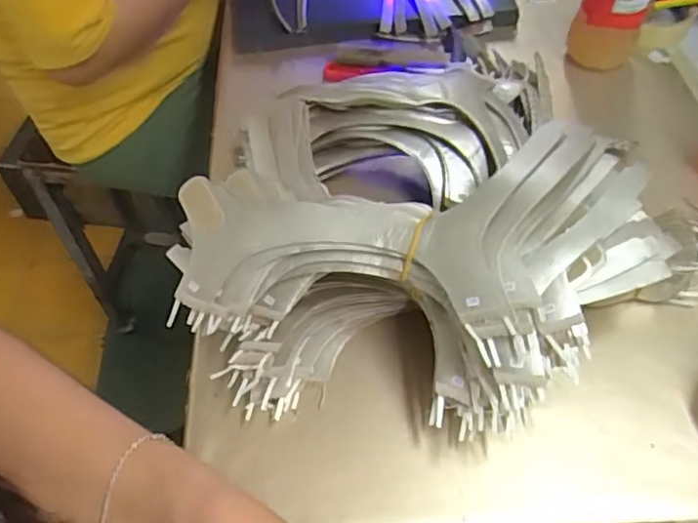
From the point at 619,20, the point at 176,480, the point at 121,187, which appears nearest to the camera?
the point at 176,480

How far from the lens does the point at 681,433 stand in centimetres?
43.5

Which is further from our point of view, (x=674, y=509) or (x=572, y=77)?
(x=572, y=77)

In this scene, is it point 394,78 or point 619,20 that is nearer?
point 394,78

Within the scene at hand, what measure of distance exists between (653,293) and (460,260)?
7.22 inches

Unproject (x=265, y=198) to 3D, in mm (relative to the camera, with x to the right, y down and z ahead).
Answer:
(-59, -44, 434)

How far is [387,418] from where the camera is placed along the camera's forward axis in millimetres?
434

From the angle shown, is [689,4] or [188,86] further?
[188,86]

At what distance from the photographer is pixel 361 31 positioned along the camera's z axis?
66.5 cm

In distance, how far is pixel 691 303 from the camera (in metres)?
0.485

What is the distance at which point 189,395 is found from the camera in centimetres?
44.6

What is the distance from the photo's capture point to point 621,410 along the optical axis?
440mm

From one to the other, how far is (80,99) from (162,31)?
0.128 m

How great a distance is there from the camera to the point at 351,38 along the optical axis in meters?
0.663

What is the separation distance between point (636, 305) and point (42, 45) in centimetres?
59.8

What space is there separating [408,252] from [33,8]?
0.444 meters

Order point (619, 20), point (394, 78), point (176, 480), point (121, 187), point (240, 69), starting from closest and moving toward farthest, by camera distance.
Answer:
point (176, 480)
point (394, 78)
point (619, 20)
point (240, 69)
point (121, 187)

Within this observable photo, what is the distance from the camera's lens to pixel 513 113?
54.6 cm

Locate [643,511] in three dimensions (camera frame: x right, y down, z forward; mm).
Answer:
(186, 158, 405)

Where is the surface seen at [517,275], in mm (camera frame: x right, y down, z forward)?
(102, 9, 383)

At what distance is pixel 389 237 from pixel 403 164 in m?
0.165

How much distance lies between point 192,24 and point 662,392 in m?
0.631

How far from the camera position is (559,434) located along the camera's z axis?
429 millimetres
